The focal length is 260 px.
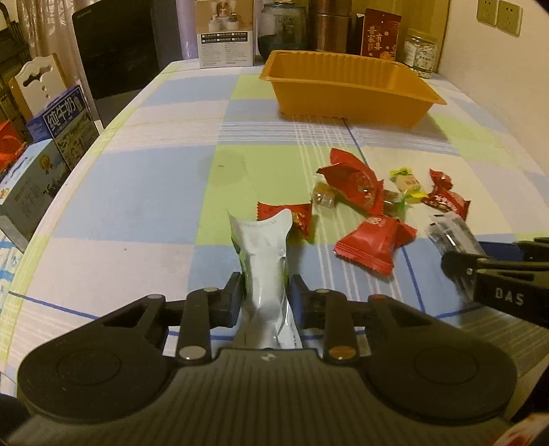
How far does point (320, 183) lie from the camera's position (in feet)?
0.78

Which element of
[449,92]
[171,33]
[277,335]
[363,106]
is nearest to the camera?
[277,335]

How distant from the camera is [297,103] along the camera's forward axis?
339 millimetres

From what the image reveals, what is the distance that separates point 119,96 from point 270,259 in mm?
931

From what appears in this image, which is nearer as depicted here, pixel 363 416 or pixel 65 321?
pixel 363 416

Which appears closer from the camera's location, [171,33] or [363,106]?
[363,106]

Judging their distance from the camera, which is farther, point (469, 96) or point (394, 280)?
point (469, 96)

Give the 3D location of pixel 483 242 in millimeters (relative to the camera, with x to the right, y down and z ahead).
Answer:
(221, 26, 193)

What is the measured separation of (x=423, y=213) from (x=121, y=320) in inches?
10.27

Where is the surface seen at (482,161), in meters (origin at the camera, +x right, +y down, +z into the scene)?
(0.342, -0.088, 0.295)

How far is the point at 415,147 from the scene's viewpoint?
30.7cm

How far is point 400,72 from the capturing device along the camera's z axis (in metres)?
0.40

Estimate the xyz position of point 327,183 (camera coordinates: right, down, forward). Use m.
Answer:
(0.055, -0.032, 0.237)

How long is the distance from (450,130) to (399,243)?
0.31 m

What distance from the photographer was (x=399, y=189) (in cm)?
24.4

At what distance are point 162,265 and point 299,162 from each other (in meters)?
0.18

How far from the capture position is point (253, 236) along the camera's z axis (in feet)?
0.55

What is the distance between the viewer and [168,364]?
54mm

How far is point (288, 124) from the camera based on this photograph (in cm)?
34.0

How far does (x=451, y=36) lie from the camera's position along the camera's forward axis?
1.626 ft

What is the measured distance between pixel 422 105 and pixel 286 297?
0.33 meters

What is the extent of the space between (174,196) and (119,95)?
79.7 centimetres

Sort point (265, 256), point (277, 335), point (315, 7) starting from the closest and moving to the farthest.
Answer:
point (277, 335) < point (265, 256) < point (315, 7)
